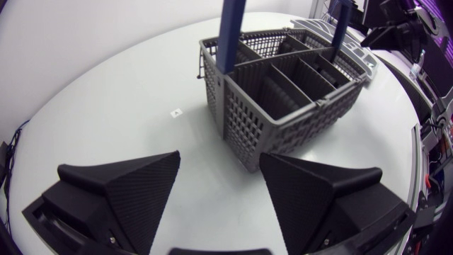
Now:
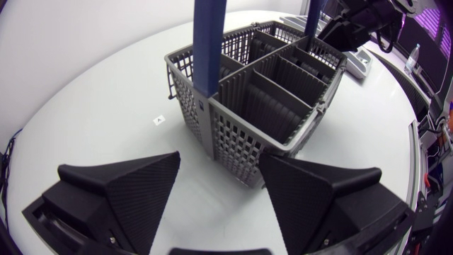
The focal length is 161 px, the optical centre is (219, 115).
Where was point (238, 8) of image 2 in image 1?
[249, 9]
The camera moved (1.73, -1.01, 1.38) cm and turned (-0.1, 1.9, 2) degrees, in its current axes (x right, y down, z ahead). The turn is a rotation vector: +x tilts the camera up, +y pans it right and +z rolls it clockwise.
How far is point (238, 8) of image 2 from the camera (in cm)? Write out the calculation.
Match in image 1: (249, 9)
Lens distortion: too large to triangulate
Depth ≈ 69.4 cm
